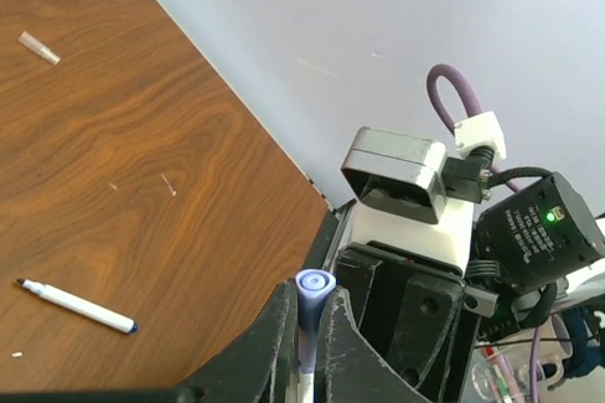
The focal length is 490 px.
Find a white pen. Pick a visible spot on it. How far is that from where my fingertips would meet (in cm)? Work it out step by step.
Where the fingertips would meet: at (312, 298), depth ~ 14.8 cm
White pen: at (101, 314), depth ~ 34.5 cm
Forward = object depth - fingertip depth = 34.5 - 14.8 = 19.7 cm
Right of the fingertips ~ -16.3 cm
Down from the fingertips ~ 4.4 cm
Total distance = sqrt(forward**2 + right**2 + down**2) = sqrt(19.7**2 + (-16.3)**2 + 4.4**2) = 25.9 cm
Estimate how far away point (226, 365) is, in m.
0.086
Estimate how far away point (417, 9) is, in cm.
60.2
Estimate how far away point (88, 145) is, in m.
0.416
